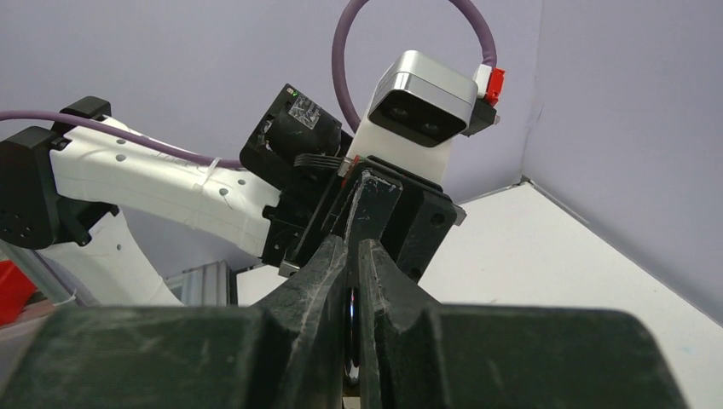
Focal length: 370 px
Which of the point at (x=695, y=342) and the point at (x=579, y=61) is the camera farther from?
point at (x=579, y=61)
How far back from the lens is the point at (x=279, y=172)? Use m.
0.274
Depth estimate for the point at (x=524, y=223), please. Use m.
0.757
